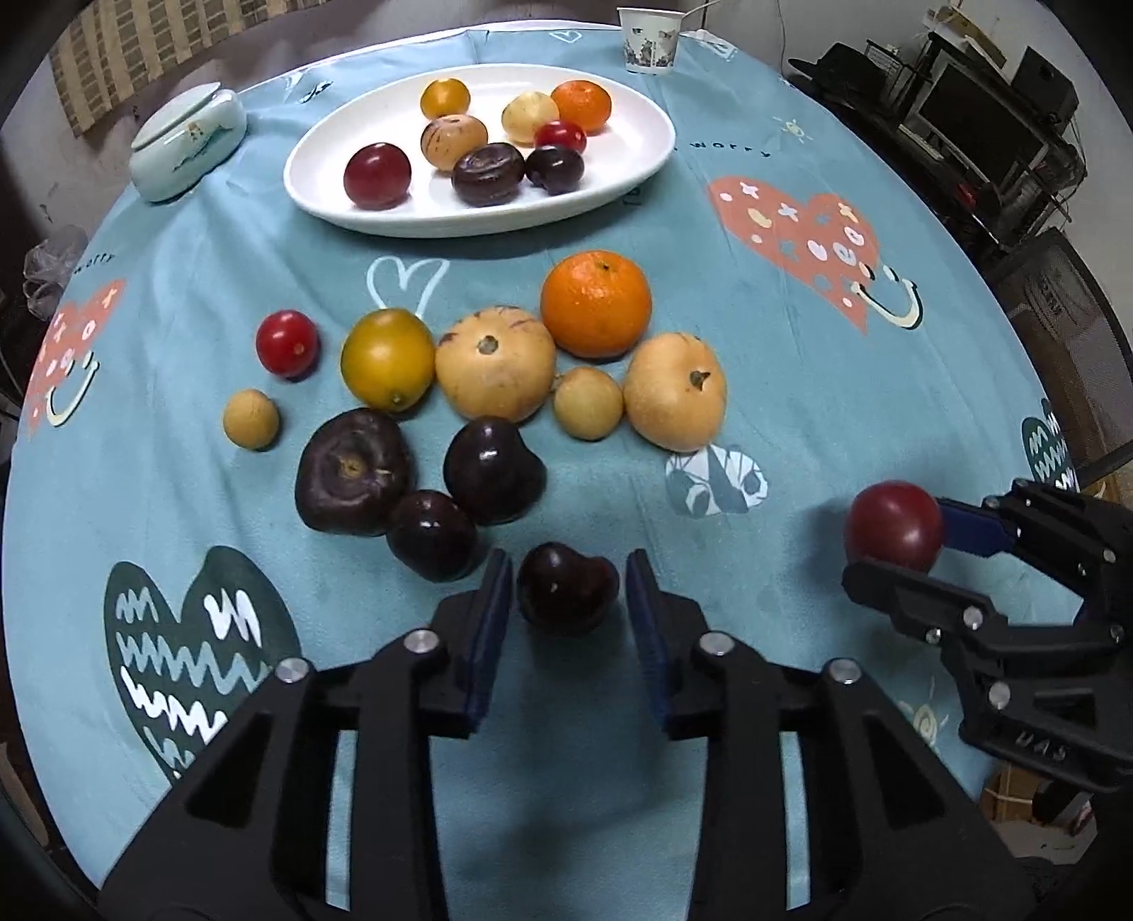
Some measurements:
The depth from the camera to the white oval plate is 24 cm.
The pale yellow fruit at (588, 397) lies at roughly 15 cm from the camera.
